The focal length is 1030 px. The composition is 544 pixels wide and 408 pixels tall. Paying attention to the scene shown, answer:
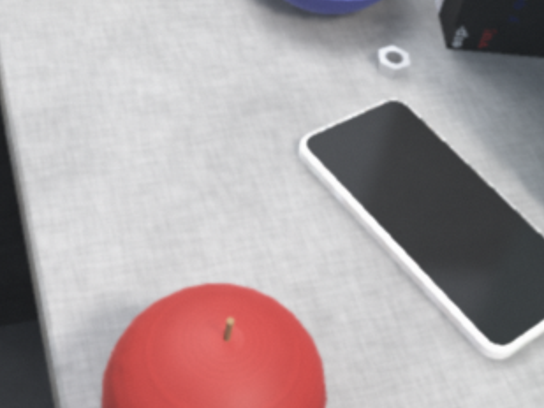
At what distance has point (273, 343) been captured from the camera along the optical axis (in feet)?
1.119

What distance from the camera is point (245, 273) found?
17.48 inches

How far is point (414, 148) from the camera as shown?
0.495 metres

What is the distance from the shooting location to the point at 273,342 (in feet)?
1.121

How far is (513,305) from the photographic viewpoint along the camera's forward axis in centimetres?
44.2
